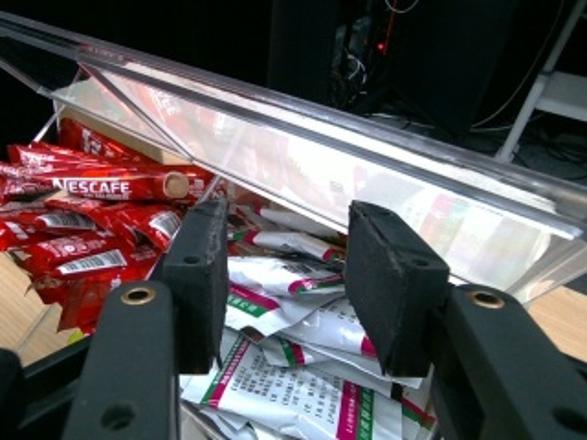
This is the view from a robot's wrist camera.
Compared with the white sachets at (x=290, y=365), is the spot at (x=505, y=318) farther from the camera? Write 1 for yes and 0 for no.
0
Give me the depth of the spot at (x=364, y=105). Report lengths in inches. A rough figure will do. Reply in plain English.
Along the camera's viewing axis, the spot at (x=364, y=105) is 75 inches out.
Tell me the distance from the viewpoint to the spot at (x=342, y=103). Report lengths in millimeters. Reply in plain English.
From the lens, the spot at (x=342, y=103) is about 1803 millimeters away.
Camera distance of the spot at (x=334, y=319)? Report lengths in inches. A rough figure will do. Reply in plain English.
The spot at (x=334, y=319) is at a depth of 6 inches.
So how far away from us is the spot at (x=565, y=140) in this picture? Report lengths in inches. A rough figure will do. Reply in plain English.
The spot at (x=565, y=140) sits 75 inches from the camera.
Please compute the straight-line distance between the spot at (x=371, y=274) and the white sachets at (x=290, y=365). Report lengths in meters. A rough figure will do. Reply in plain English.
From the spot at (x=371, y=274) to the white sachets at (x=290, y=365) it is 0.09 meters.
